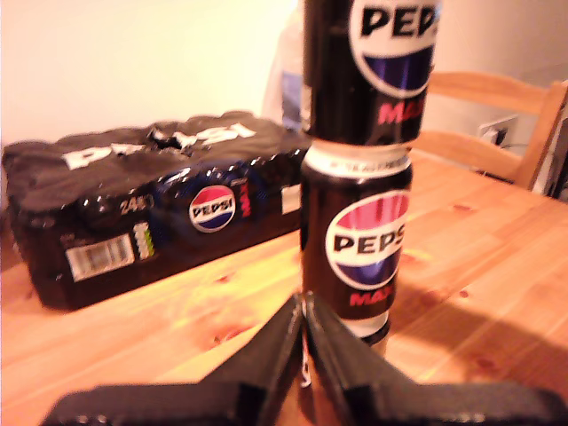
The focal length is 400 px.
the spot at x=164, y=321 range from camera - 42.0 cm
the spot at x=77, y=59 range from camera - 59.4 cm
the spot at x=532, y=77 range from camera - 152.0 cm
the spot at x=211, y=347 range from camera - 39.0 cm
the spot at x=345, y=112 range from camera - 19.2 cm
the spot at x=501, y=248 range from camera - 54.9 cm
